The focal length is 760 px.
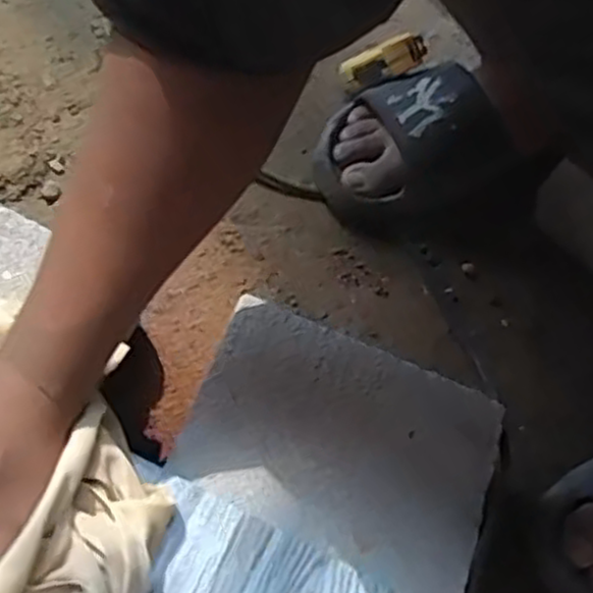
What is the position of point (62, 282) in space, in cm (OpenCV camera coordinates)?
(-12.2, -0.7, 38.3)

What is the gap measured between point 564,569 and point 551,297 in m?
0.216

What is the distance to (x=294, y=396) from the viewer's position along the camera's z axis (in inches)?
19.97

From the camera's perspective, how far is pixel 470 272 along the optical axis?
2.171ft

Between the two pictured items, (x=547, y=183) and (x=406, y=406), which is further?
(x=547, y=183)

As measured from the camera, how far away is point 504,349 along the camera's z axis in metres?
0.636

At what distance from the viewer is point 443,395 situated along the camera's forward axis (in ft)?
1.751

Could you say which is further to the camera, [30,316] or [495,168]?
[495,168]

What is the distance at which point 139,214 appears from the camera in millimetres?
386

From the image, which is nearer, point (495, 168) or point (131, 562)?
point (131, 562)

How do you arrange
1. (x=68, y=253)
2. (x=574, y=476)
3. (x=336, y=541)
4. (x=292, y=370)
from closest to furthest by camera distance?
(x=68, y=253), (x=336, y=541), (x=292, y=370), (x=574, y=476)

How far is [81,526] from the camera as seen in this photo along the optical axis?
1.306 feet

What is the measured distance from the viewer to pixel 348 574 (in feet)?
1.507

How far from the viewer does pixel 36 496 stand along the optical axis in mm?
385

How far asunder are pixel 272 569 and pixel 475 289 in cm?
31.0

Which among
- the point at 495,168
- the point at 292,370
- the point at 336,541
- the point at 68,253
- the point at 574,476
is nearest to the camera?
the point at 68,253

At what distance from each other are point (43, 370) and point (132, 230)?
8.8cm

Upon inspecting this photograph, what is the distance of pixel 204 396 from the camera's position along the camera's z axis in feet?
1.626

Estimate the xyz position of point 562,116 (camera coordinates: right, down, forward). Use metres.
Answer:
(0.105, -0.072, 0.315)

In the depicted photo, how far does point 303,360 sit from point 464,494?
0.438 ft

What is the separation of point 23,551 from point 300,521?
0.174 metres

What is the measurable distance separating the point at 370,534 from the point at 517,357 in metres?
0.230

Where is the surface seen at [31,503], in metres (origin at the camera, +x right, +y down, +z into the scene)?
(-0.138, 0.107, 0.382)
